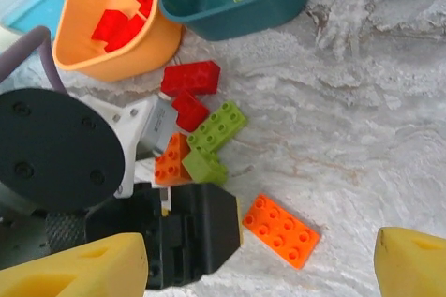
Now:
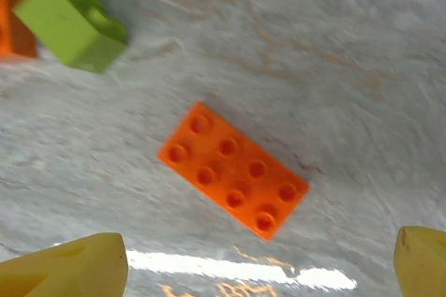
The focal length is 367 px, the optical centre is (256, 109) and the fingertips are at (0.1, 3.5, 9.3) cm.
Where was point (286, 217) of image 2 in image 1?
[307, 255]
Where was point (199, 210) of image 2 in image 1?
[263, 255]
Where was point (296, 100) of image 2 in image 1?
[311, 189]
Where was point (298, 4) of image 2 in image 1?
[309, 139]
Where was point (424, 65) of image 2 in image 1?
[380, 162]
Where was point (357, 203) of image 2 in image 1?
[350, 247]
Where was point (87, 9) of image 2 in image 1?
[209, 160]
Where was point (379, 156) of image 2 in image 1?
[361, 217]
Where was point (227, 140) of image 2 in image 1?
[273, 210]
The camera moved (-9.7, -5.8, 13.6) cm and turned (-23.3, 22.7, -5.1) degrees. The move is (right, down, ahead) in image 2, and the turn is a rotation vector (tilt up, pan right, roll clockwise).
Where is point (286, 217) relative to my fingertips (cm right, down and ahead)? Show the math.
In image 1: (307, 255)
Lens distortion: small
Corrected for the turn = (307, 255) rotated by (23.3, -22.7, 5.1) degrees = (153, 96)
Parallax in x = 153 - 286 = -133 px
Pixels from centre = 153 - 256 = -103 px
Depth = (focal length * move right - pixels from centre * move ahead) / parallax = (367 * (-9.7) - (-103) * 13.6) / (-133) = (-3559.9 - (-1400.8)) / (-133) = -2159.1 / (-133) = 16.2 cm
Right of the camera = (x - centre x) * depth / focal length = (286 - 256) * 16.2 / 367 = 1.3 cm
Down from the camera = (y - centre y) * depth / focal length = (217 - 109) * 16.2 / 367 = 4.8 cm
Offset = (right, down, depth) - fingertips = (1.3, 4.8, 16.2) - (0.1, 3.5, 9.3) = (1.2, 1.3, 6.9) cm
Between the fingers? no
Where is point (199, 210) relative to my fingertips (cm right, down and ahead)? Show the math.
In image 1: (263, 255)
Lens distortion: small
Corrected for the turn = (263, 255) rotated by (23.3, -22.7, 5.1) degrees = (107, 95)
Parallax in y = 95 - 210 = -115 px
Pixels from centre = 95 - 109 = -14 px
Depth = (focal length * move down - pixels from centre * move ahead) / parallax = (367 * (-5.8) - (-14) * 13.6) / (-115) = (-2128.6 - (-190.4)) / (-115) = -1938.2 / (-115) = 16.9 cm
Right of the camera = (x - centre x) * depth / focal length = (199 - 256) * 16.9 / 367 = -2.6 cm
Down from the camera = (y - centre y) * depth / focal length = (210 - 109) * 16.9 / 367 = 4.7 cm
Offset = (right, down, depth) - fingertips = (-2.6, 4.7, 16.9) - (0.1, 3.5, 9.3) = (-2.7, 1.2, 7.6) cm
Between the fingers? no
